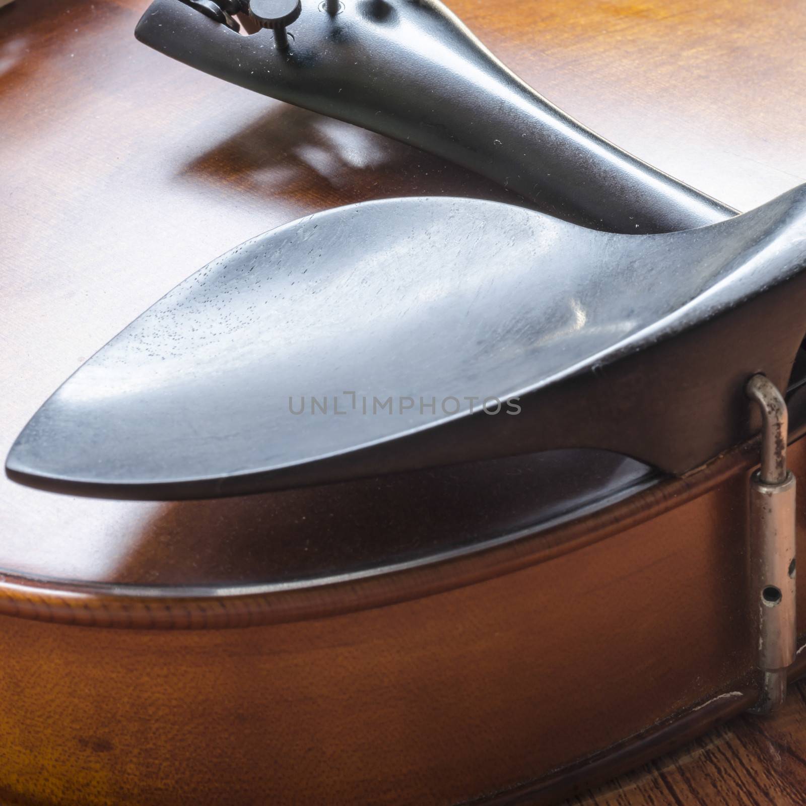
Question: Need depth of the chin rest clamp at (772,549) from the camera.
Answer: about 7.4 in

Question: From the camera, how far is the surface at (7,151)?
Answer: about 9.8 in

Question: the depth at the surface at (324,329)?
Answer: about 7.3 in

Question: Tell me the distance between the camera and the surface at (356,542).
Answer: about 7.0 in

